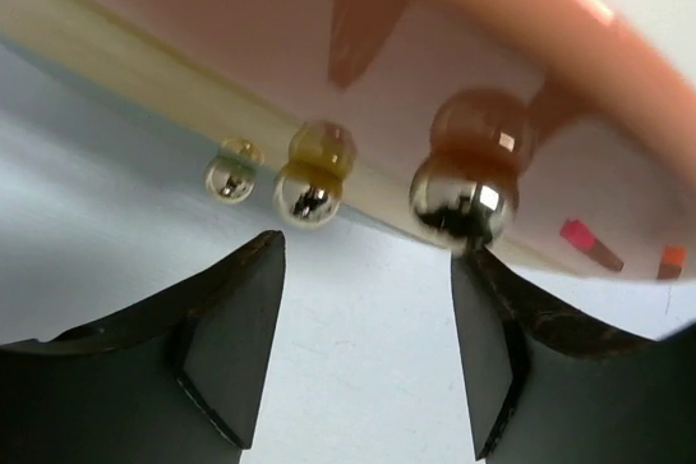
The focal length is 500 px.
**Question:** How far must the end effector move forward until its tips are level with the small brass knob @ (314,185)? Give it in cm. Leave out the unit.
**Answer:** 2.0

**Question:** Give me the side offset to the small brass knob @ (314,185), measured from the fingertips. Give it in cm.
**Answer:** 1.7 left

